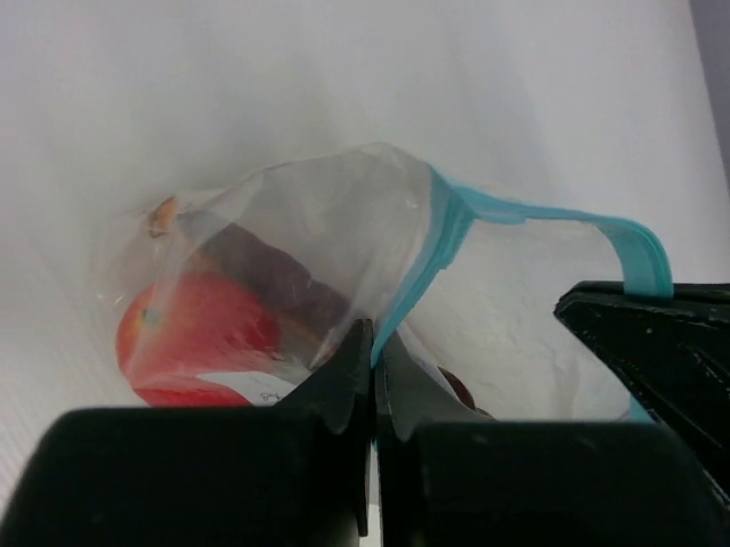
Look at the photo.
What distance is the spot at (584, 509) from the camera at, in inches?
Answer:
1.1 in
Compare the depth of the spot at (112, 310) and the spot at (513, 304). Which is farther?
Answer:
the spot at (513, 304)
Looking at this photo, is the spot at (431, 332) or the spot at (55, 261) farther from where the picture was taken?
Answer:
the spot at (431, 332)
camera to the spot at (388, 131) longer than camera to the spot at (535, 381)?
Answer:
no
